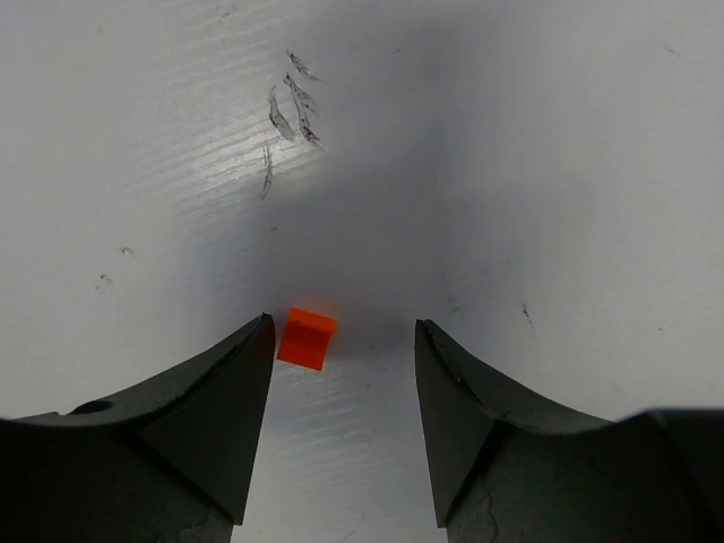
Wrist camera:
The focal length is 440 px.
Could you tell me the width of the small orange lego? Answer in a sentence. The width of the small orange lego is 16 millimetres.
